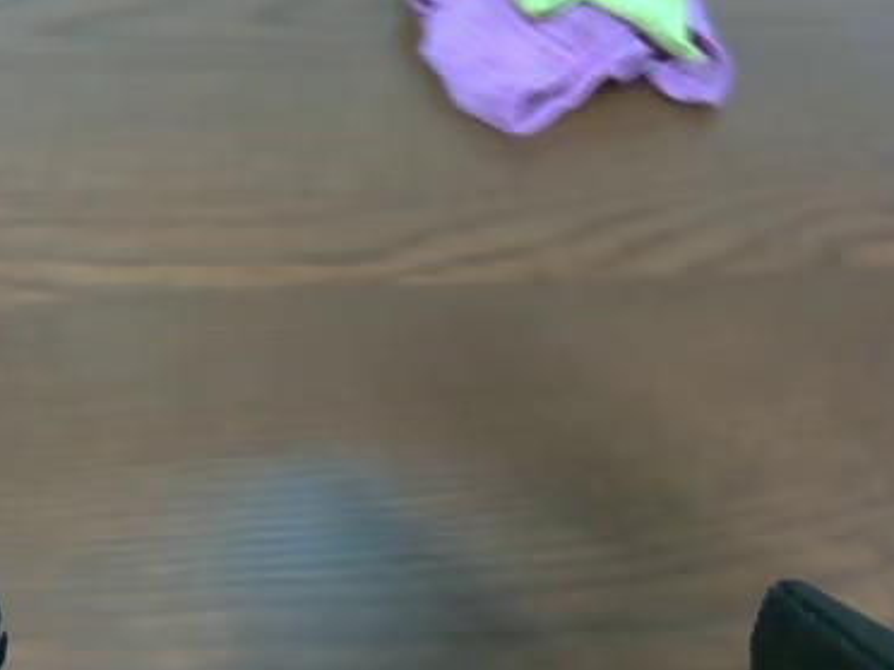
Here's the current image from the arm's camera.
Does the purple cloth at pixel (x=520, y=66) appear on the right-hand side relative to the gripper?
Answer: Yes.
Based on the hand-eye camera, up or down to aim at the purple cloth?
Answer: Move up in the image.
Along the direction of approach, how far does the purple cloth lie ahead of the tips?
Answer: 0.392 m from the fingertips.
